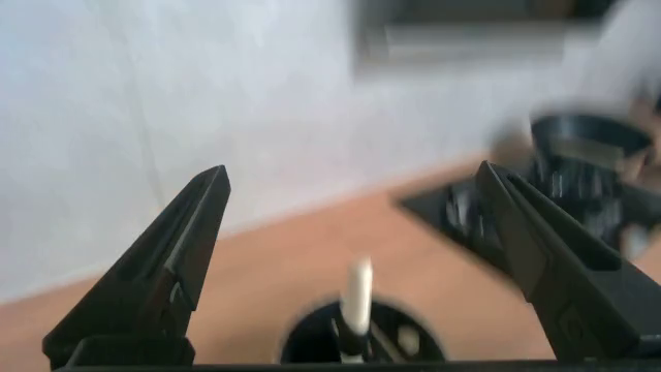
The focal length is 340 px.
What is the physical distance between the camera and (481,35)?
772 millimetres

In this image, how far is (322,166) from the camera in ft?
2.57

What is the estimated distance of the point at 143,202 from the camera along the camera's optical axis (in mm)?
589

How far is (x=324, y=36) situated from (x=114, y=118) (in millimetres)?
394

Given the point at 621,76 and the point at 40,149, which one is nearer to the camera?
the point at 40,149

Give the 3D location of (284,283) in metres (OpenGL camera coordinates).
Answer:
(-0.083, -0.175, -0.629)

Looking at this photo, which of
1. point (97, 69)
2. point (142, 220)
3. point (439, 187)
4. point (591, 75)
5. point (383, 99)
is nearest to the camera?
point (97, 69)

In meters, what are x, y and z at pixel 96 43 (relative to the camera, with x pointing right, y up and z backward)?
(-0.321, 0.203, -0.454)

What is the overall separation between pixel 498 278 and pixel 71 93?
825 mm

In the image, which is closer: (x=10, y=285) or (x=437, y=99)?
(x=10, y=285)

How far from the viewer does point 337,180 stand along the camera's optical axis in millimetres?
834

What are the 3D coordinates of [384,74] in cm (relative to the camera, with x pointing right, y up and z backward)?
(12.9, 26.7, -76.4)

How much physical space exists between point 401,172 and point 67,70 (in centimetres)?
77.7

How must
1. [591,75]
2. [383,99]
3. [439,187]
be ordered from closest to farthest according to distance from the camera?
[383,99], [439,187], [591,75]

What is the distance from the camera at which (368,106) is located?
2.559 ft

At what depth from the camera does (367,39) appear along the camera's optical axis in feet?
2.28

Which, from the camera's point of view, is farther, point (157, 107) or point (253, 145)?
point (253, 145)

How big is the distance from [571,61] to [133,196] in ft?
4.60

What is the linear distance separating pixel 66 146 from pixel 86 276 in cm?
25.0

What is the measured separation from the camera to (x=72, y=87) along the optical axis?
0.46 m

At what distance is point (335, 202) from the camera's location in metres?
0.87

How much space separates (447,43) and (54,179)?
0.84 m

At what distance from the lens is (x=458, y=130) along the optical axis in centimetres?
103.8
